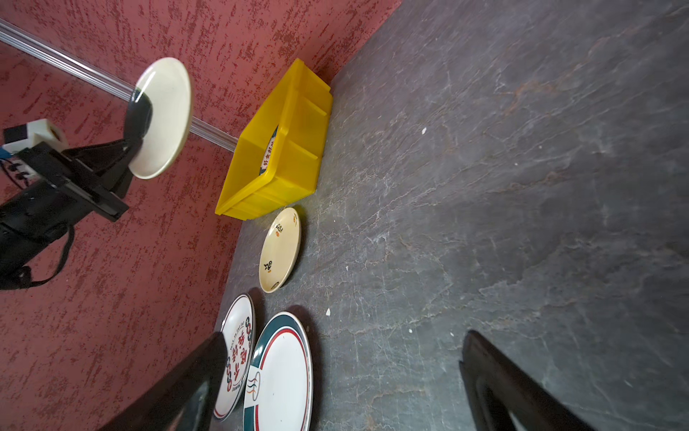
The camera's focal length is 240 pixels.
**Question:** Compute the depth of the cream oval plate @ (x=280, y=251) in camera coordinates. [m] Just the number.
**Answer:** 0.478

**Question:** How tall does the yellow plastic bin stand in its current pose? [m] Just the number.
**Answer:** 0.098

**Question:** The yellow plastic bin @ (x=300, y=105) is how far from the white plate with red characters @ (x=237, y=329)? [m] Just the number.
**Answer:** 0.445

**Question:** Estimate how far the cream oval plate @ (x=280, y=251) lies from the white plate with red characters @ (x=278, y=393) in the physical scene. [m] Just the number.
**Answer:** 0.218

